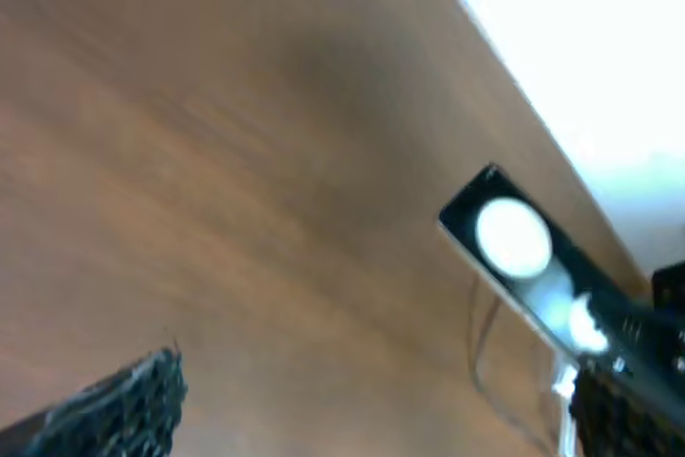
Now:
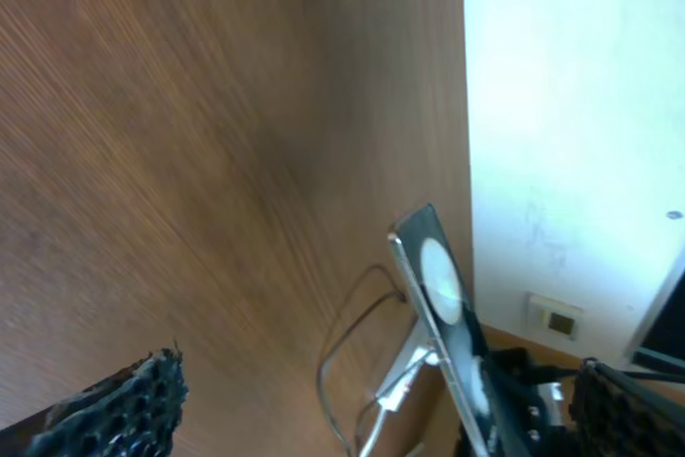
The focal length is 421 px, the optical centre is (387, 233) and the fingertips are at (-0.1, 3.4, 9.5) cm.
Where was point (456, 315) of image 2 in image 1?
[541, 265]
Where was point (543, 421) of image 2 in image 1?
out of view
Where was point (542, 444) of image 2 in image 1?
out of view
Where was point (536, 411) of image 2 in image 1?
out of view
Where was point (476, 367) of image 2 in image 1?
[582, 307]
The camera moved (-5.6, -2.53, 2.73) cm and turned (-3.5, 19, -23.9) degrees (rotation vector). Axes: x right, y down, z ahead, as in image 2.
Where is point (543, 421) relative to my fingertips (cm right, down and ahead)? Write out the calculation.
Match in image 1: out of view, so can't triangulate
Depth ≈ 29.7 cm
Right of the camera ≈ 11.2 cm
Down from the camera ≈ 13.4 cm
Offset = (right, down, depth) − fingertips = (11.2, 13.4, 29.7) − (-0.1, 3.4, 9.5) = (11.3, 10.0, 20.2) cm
Between the fingers? no
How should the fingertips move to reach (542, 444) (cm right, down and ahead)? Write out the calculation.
Match in image 1: out of view, so can't triangulate
Depth ≈ 27.9 cm
Right of the camera ≈ 10.4 cm
Down from the camera ≈ 14.2 cm
Offset = (right, down, depth) − fingertips = (10.4, 14.2, 27.9) − (-0.1, 3.4, 9.5) = (10.5, 10.8, 18.4) cm
Between the fingers? no
